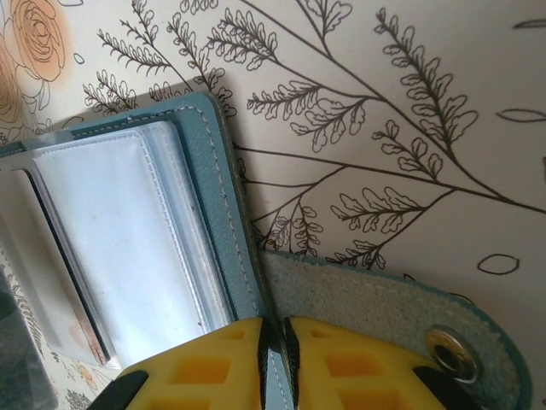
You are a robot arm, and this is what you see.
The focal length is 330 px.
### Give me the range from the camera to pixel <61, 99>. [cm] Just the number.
10.9

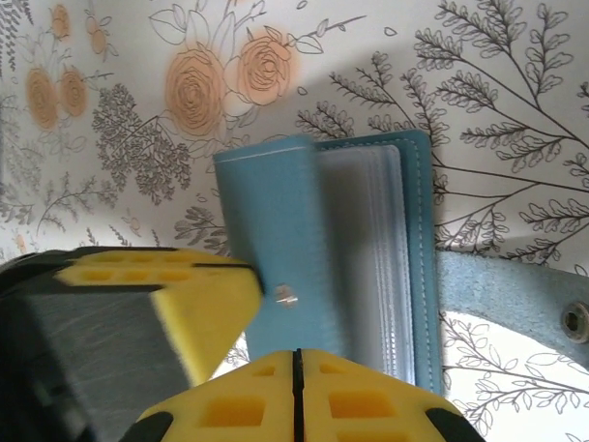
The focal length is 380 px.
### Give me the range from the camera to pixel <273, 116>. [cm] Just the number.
15.4

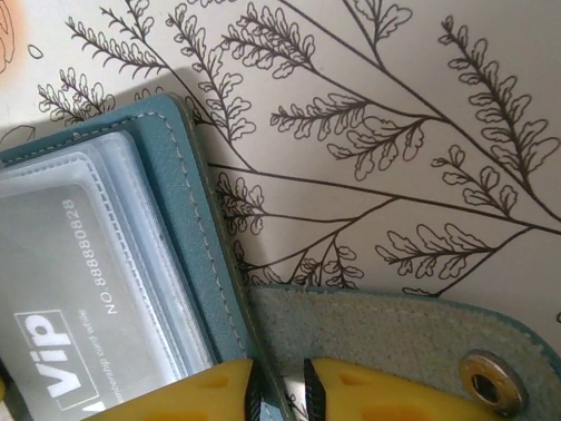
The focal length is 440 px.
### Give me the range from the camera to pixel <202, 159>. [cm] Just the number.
8.4

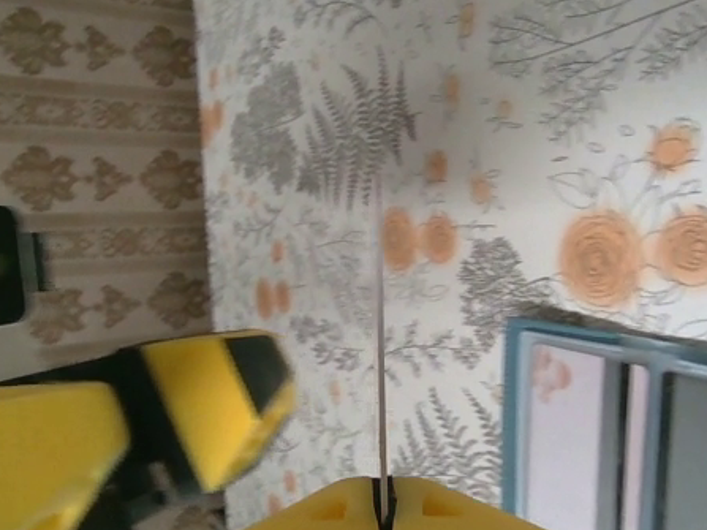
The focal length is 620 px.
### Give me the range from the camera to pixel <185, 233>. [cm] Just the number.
73.9

